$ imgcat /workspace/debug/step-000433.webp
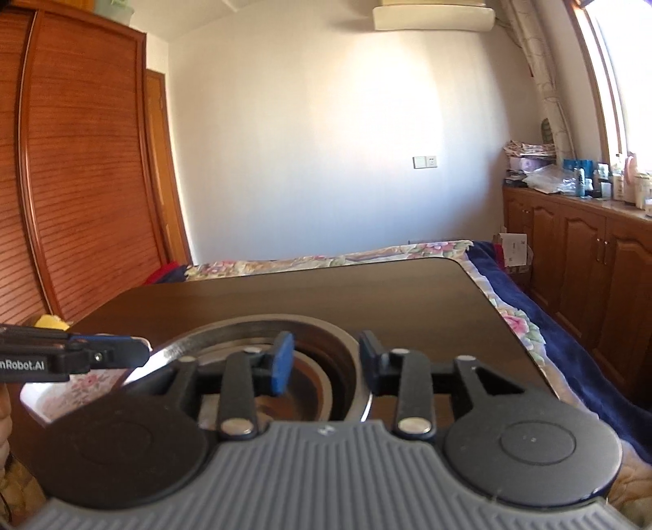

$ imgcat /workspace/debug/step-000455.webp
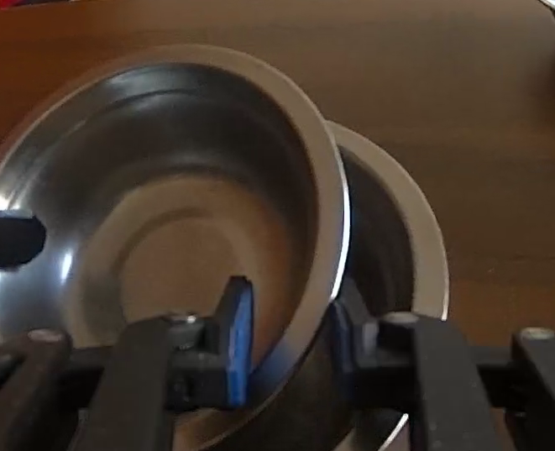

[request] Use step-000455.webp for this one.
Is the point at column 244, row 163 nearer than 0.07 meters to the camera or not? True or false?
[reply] false
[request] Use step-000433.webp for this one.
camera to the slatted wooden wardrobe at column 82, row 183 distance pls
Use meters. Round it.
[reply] Around 0.8 meters.
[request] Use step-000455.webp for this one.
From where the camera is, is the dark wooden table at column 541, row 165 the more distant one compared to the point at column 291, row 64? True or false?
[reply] false
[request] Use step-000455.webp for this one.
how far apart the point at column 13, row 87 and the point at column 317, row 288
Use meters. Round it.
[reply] Around 0.4 meters.
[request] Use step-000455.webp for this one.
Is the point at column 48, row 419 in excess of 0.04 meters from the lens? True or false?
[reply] true
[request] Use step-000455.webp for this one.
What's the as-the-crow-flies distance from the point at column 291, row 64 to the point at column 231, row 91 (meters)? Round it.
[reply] roughly 0.2 meters
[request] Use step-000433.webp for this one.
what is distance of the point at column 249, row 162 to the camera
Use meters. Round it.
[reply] I'd estimate 2.0 meters.
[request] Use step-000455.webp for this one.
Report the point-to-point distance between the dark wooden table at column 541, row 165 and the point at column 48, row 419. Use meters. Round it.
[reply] They're about 0.2 meters apart.
